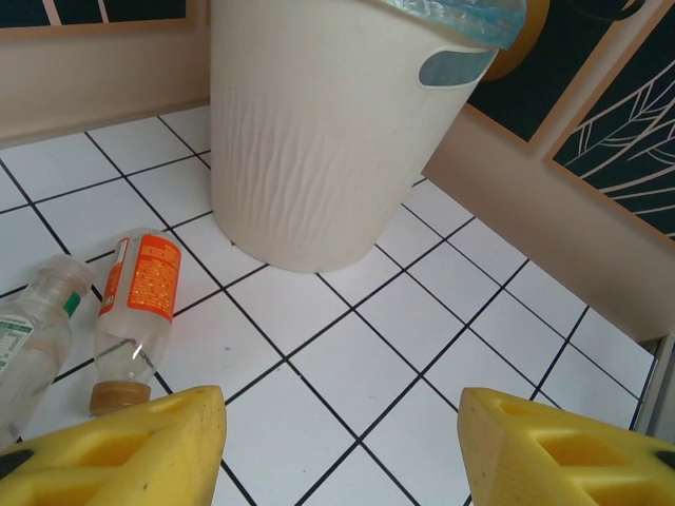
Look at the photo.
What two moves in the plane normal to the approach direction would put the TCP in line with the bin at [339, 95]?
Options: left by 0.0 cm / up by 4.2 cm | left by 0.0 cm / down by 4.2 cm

left by 0.0 cm / up by 4.2 cm

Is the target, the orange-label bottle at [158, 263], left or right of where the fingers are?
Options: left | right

left

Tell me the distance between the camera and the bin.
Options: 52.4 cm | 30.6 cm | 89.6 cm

30.6 cm

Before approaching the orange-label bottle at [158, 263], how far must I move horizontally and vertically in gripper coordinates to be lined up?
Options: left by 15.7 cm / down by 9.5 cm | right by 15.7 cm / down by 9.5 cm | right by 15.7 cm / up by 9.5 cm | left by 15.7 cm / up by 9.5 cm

left by 15.7 cm / down by 9.5 cm

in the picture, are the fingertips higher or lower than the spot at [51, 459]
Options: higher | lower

higher

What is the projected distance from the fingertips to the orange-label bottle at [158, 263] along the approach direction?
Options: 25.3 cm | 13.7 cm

25.3 cm

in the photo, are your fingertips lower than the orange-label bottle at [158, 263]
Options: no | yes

yes

